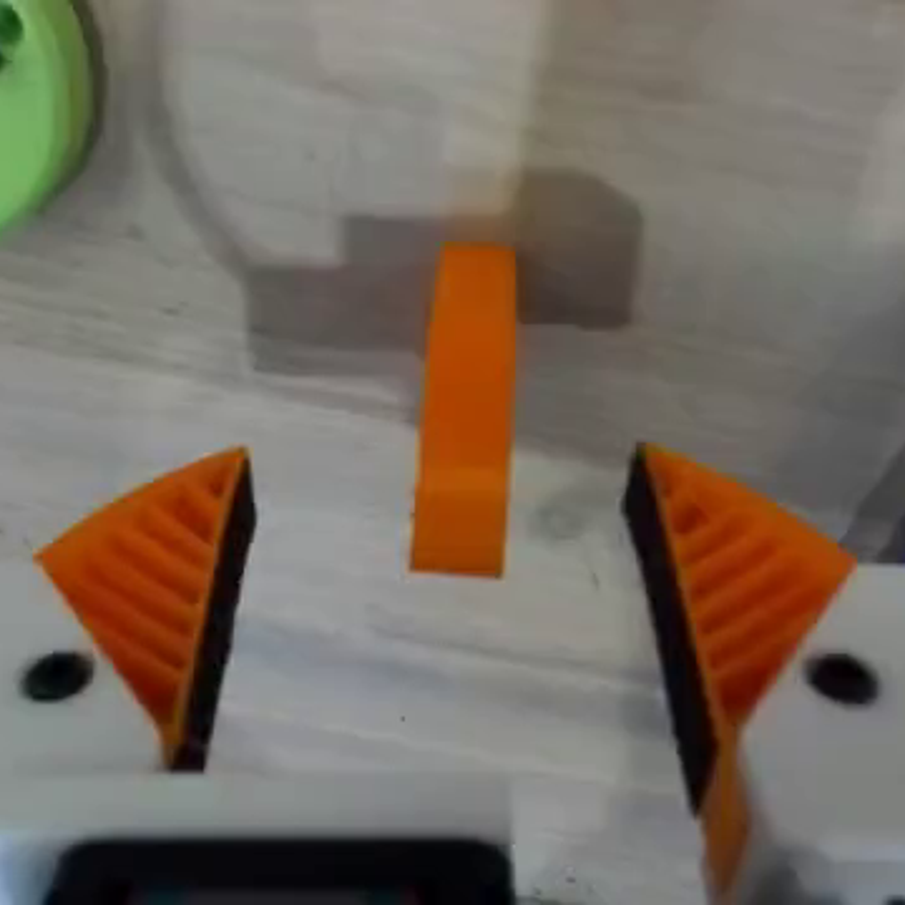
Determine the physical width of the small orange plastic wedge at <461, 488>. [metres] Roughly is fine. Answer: Measured across, the small orange plastic wedge at <461, 488> comes to 0.02 metres.
